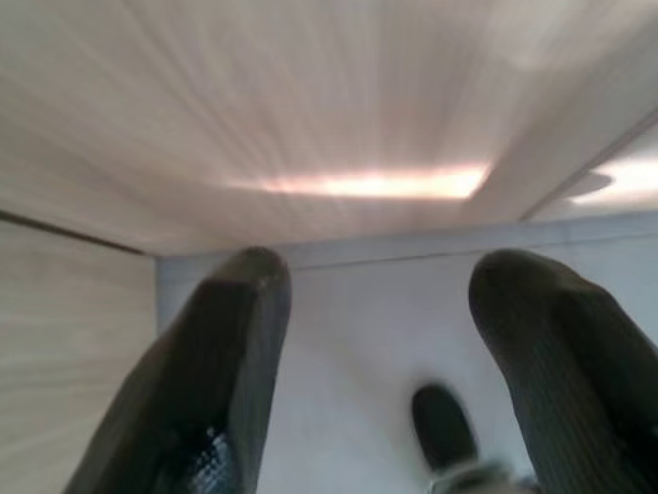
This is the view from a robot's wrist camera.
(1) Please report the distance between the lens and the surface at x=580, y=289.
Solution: 0.073 metres
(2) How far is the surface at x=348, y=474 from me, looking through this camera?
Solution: 0.668 metres
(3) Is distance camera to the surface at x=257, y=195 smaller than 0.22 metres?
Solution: No
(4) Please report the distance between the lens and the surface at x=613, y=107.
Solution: 0.230 metres
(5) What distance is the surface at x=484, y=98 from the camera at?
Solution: 0.211 metres
